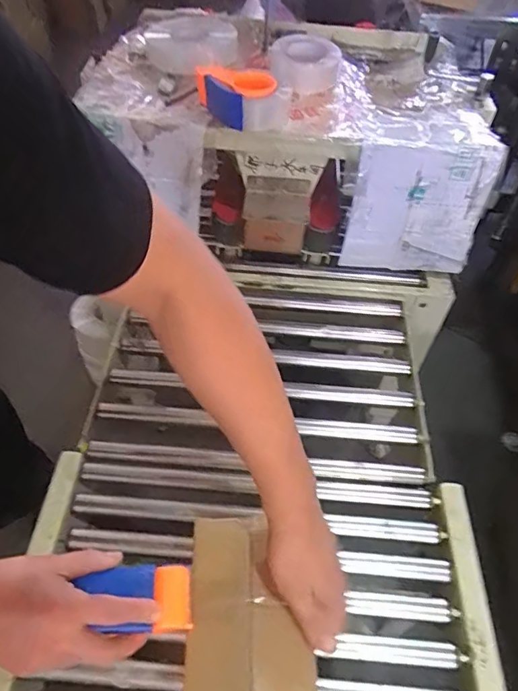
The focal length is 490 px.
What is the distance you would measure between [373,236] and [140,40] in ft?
1.842

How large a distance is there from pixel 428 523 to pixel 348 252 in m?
0.527

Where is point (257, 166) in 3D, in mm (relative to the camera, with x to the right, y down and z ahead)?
(-3, -297, 809)

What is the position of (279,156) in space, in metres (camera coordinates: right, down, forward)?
(0.033, -0.307, 0.796)

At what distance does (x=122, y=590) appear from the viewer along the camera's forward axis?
459 mm

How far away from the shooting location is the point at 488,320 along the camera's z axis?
163.9cm

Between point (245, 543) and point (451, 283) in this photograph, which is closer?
point (245, 543)

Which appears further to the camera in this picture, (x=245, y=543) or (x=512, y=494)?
(x=512, y=494)

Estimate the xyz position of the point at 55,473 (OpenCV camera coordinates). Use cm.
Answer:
(-29.3, 18.3, 70.3)

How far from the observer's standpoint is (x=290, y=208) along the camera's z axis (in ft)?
2.825

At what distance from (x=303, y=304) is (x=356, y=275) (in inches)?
5.22

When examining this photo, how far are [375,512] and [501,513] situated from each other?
38.71 inches

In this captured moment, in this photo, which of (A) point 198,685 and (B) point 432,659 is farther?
(B) point 432,659

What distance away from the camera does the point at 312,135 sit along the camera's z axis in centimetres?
77.6

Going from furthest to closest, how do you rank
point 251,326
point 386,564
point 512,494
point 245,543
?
1. point 512,494
2. point 386,564
3. point 245,543
4. point 251,326

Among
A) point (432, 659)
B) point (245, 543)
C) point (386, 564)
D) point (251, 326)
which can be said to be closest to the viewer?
point (251, 326)

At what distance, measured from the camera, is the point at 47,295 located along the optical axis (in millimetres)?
1663

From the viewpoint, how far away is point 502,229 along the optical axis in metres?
1.654

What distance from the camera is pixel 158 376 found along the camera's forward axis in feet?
2.664

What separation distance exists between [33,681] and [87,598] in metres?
0.237

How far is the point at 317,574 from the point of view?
0.458 metres

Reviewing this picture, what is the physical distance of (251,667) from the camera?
0.453 m

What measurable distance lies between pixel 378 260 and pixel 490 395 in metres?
0.862
